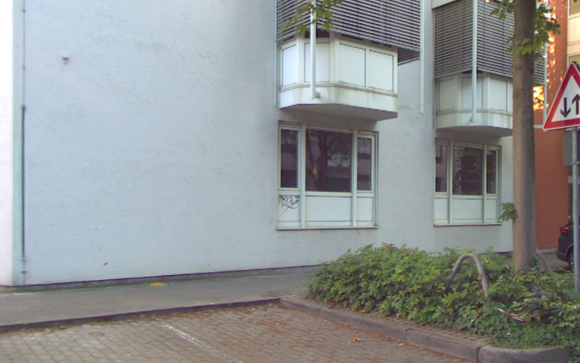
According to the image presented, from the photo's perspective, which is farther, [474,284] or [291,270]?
[291,270]

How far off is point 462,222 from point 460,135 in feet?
7.26

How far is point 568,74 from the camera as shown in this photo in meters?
6.68

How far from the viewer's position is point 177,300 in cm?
798

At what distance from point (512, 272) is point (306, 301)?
9.63ft

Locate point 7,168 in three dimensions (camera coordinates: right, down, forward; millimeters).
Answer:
(-4295, -183, 8799)

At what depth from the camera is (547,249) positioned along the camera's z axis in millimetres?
17062

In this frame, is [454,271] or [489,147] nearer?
[454,271]

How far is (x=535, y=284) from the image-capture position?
630 centimetres

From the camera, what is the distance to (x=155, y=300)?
789cm

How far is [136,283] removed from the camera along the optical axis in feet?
31.3

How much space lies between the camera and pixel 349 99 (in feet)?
36.4

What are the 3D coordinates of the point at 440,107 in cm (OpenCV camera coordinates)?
(378, -177, 1396)

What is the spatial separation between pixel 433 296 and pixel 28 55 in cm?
697

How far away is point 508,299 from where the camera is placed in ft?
20.8

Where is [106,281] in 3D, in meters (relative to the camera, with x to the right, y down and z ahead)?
(-3.04, 1.61, 9.43)

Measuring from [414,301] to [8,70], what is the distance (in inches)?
269

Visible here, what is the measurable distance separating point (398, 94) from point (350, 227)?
3.36m

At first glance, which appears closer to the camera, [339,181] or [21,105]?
[21,105]

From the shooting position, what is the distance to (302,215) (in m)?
11.9

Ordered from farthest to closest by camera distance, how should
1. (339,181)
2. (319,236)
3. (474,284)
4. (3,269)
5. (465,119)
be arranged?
(339,181), (465,119), (319,236), (3,269), (474,284)

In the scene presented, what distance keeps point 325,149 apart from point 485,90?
4.66 m

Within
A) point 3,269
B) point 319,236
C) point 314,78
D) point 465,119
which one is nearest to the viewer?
point 3,269
